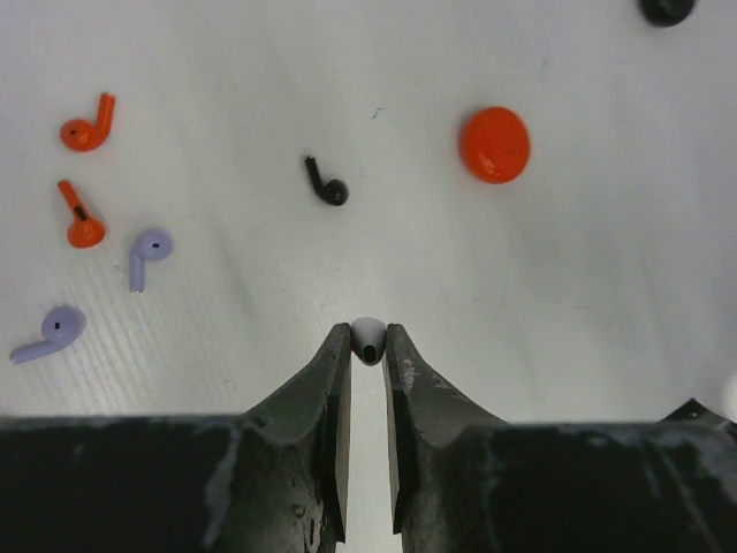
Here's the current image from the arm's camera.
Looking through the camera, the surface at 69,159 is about 8.4 inches away.
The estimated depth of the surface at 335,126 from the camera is 10.3 inches.
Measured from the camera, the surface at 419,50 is 11.0 inches away.
